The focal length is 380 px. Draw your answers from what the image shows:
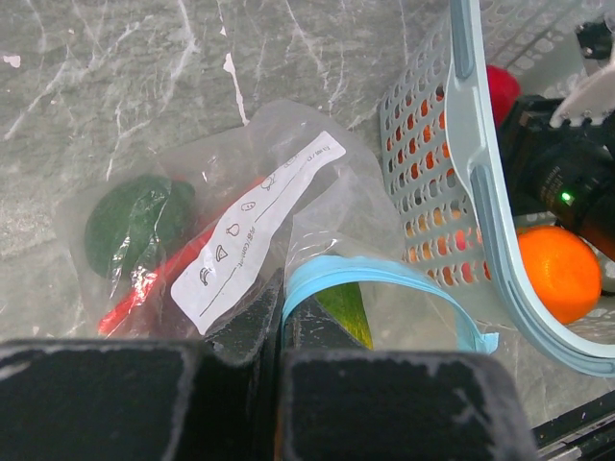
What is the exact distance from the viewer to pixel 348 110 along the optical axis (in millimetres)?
389

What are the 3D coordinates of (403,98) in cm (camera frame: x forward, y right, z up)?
(33.7, 8.7, 12.1)

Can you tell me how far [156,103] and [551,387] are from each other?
19.11 inches

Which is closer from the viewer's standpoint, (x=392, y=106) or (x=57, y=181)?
(x=57, y=181)

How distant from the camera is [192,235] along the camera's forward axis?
316 mm

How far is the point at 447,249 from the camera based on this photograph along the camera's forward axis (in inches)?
10.68

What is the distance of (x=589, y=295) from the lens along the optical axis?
0.256 metres

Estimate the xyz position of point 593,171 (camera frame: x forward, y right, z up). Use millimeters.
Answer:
(256, 198, 43)

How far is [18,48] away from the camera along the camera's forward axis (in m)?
0.312

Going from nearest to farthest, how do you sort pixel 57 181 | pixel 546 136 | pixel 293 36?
pixel 546 136 < pixel 57 181 < pixel 293 36

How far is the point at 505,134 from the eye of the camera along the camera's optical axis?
29.5 cm

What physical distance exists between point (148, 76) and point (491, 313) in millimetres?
340

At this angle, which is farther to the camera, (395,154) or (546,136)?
(395,154)

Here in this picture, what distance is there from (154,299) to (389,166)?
241 millimetres

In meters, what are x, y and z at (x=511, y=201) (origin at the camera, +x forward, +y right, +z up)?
(0.312, 0.171, 0.027)

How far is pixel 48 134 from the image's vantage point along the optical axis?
0.305m

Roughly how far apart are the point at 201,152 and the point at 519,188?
272 mm

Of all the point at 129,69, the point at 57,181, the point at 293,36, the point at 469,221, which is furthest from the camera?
the point at 293,36

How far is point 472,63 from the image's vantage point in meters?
0.226

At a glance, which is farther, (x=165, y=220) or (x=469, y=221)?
(x=165, y=220)

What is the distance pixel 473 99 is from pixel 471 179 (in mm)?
47

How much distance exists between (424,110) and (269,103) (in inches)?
5.83

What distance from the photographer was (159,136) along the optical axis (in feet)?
1.082
